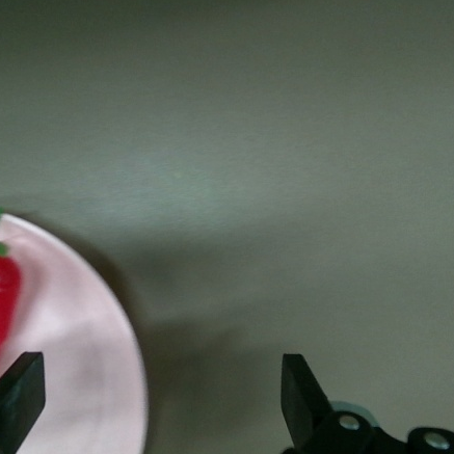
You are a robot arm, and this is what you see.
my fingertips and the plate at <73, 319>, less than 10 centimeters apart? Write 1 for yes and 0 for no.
1
